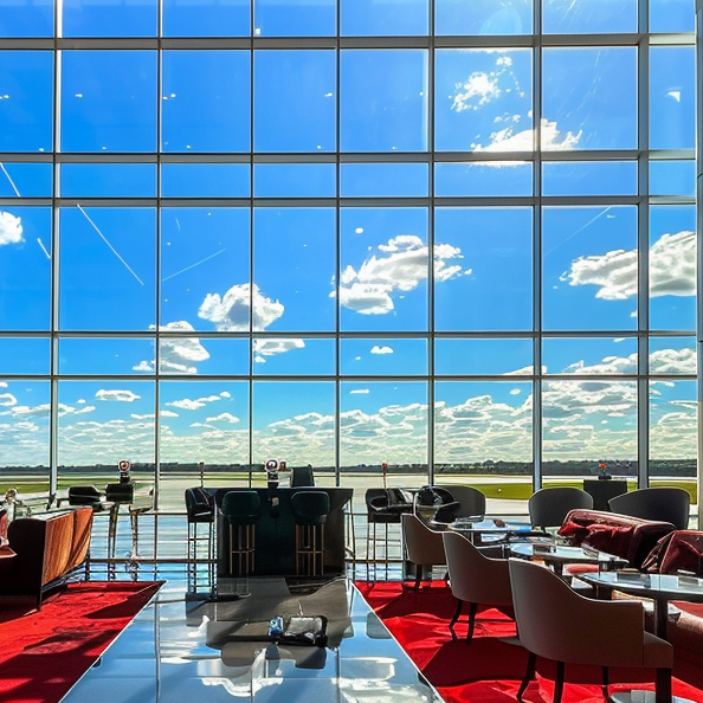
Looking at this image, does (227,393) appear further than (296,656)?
Yes

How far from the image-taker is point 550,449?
10.7 m

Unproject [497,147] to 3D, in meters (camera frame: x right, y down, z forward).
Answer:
(1.83, -2.60, 10.57)

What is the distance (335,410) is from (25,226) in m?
4.72

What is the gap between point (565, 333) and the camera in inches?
410

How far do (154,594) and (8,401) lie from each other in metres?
6.46

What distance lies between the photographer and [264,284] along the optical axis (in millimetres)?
10546

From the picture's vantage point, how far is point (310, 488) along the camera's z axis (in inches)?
337

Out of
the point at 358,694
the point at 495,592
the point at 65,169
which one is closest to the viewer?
the point at 358,694

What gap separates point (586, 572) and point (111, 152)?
7.40 metres

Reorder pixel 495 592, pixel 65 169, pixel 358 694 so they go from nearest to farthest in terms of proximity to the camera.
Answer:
pixel 358 694
pixel 495 592
pixel 65 169

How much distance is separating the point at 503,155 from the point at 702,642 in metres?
6.93

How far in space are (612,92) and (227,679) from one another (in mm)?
8846

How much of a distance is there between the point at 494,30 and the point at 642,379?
4.78 m

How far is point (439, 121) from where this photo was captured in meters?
10.5

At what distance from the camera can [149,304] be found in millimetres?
10147

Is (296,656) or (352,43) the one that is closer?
(296,656)

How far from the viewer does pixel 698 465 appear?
8281 millimetres

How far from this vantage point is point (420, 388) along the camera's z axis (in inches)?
408

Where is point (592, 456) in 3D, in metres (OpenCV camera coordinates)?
(3.33, 1.46, 11.91)

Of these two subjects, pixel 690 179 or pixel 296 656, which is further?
pixel 690 179

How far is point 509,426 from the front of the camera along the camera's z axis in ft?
37.3

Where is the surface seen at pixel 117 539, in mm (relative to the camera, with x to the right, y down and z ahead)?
(-3455, 2763, 11784)
